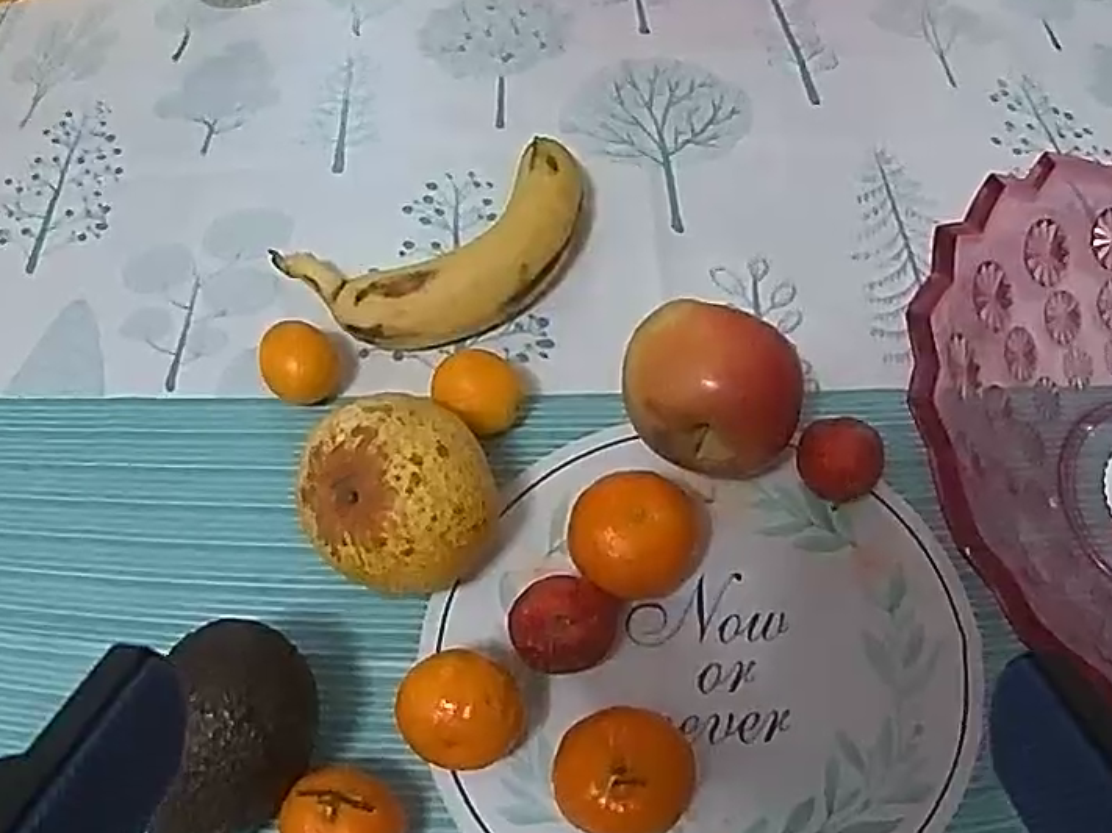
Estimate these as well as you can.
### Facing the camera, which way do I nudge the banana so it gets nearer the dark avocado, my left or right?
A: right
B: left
A

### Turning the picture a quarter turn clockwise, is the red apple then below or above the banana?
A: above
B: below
B

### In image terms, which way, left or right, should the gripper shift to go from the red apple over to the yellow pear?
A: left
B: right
A

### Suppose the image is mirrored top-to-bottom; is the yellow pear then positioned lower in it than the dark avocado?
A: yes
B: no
A

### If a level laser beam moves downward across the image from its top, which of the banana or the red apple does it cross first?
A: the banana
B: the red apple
A

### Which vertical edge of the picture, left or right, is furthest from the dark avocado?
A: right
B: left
A

